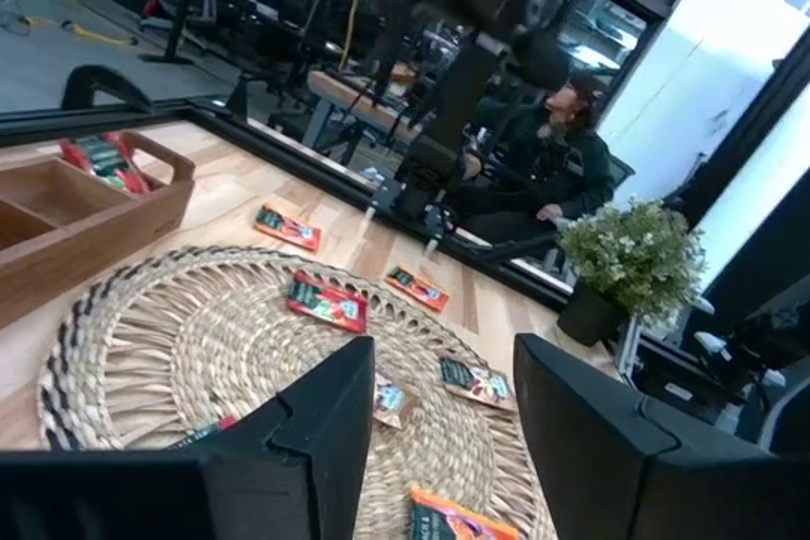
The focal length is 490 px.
### By how much should the gripper move forward to bring its tips level with the red tea sachet at <315, 299>?
12 in in the pointing direction.

### Align with the wooden divided tray at <29, 225>: left or right?
I'm going with left.

### Which way to the red tea sachet at <315, 299> from the tool tip, left or right?
Looks like left.

